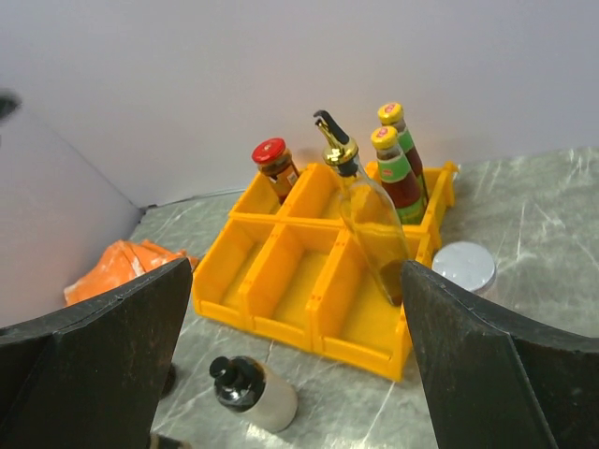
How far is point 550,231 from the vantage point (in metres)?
0.493

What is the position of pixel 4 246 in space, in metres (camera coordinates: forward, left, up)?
(0.731, 0.609, -0.048)

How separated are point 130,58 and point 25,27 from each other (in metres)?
0.190

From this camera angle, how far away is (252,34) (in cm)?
56.1

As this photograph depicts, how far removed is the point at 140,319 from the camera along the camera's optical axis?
106mm

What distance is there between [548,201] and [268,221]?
42.5cm

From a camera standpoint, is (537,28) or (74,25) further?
(74,25)

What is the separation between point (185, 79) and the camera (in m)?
0.657

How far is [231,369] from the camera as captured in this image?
396mm

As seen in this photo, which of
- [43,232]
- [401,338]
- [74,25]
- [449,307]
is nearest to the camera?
[449,307]

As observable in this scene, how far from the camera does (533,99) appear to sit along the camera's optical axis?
52.8 cm

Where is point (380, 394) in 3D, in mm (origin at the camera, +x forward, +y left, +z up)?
(448, -90, -211)

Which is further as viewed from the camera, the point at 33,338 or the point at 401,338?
the point at 401,338

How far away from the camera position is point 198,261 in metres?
0.755

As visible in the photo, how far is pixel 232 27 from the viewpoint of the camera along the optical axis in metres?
0.560

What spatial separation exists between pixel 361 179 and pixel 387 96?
274 mm

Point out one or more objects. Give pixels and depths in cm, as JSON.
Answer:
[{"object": "red-capped jar", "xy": [275, 166], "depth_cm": 65.0}, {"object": "yellow bins", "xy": [281, 285], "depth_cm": 59.6}, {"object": "orange cloth", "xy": [114, 268], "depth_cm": 79.8}, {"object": "black-capped bottle", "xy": [255, 394], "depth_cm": 40.8}, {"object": "silver-capped jar", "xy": [465, 267], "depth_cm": 34.8}, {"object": "gold pourer", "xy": [372, 220], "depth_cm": 39.8}]

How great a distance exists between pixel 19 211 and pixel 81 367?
0.878 m
